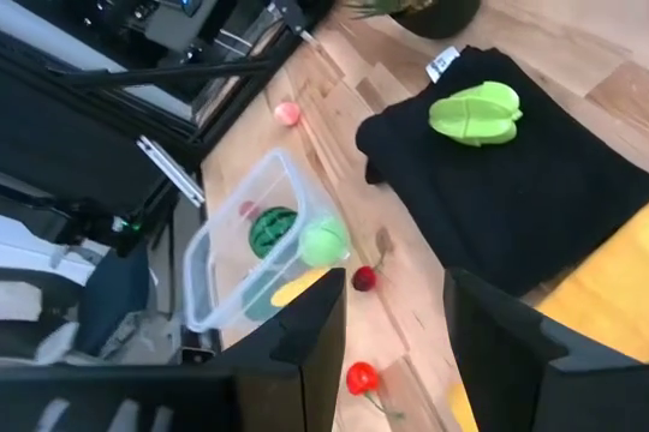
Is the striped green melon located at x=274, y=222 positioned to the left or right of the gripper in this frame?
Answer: left
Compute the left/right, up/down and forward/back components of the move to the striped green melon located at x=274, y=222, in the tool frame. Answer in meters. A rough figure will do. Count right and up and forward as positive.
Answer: (-0.10, -0.09, +0.27)
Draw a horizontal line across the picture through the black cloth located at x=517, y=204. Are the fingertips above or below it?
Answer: below
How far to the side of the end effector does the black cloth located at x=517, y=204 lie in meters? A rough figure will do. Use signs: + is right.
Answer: +0.10
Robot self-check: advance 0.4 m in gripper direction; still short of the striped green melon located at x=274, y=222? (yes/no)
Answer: no
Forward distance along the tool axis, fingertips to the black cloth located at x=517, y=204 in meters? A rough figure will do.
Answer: 0.17
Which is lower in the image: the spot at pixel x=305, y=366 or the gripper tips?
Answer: the spot at pixel x=305, y=366
